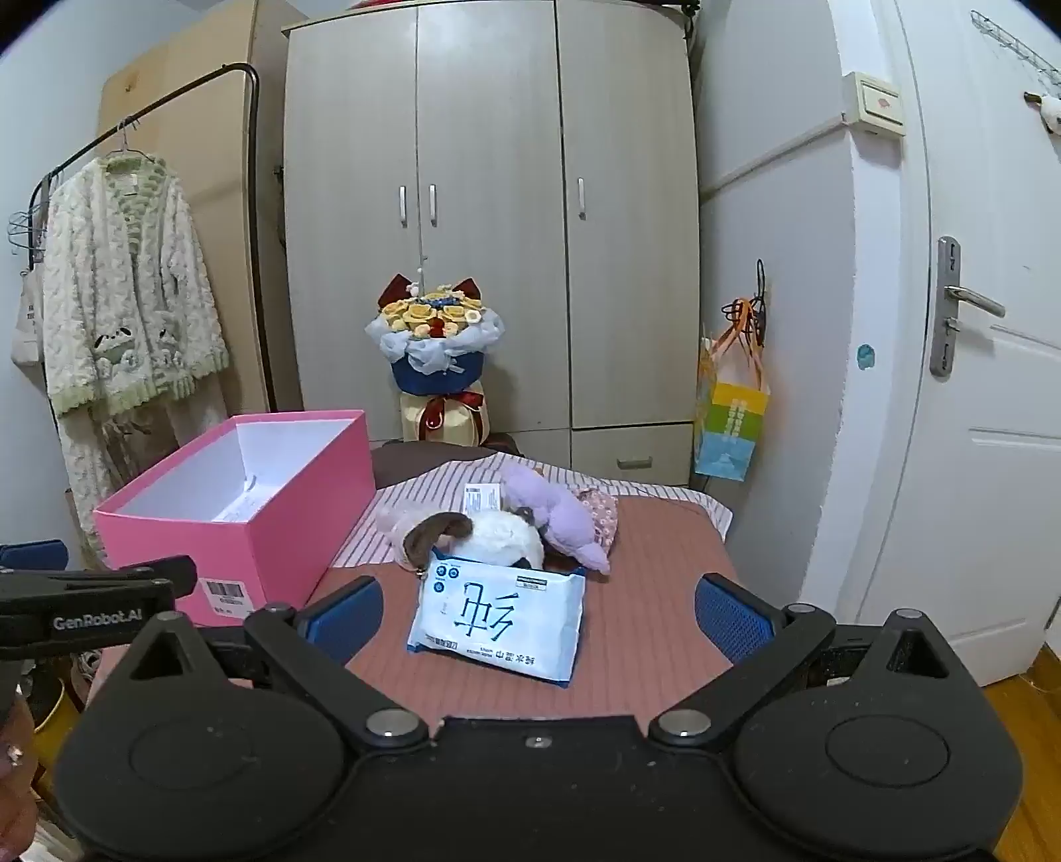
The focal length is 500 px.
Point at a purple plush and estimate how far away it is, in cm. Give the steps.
Position in the image: (565, 522)
Edge pixels: (504, 468), (607, 560)
Size in pixels = √((607 − 504)² + (560 − 468)²) = 138 px
Real size ≈ 12.0 cm
Distance = focal length × real size ÷ size in pixels = 500 × 12.0 ÷ 138 = 43.5 cm
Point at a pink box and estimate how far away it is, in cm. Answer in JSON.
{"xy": [263, 471], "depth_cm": 60.4}
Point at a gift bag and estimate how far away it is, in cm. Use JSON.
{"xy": [731, 384], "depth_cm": 82.2}
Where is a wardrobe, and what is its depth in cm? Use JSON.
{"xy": [514, 144], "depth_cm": 100.0}
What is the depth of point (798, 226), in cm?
69.0
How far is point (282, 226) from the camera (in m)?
1.245
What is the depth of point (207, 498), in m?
0.516
